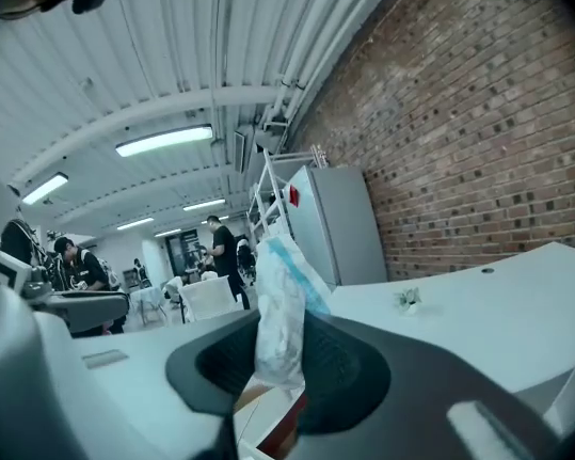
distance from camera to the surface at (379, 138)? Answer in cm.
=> about 110.1 cm
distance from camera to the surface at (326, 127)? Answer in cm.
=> about 160.1 cm
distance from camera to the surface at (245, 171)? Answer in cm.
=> about 338.3 cm
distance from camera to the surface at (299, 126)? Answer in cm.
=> about 208.3 cm
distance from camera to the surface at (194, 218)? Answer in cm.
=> about 466.0 cm
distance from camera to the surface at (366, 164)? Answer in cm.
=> about 131.1 cm
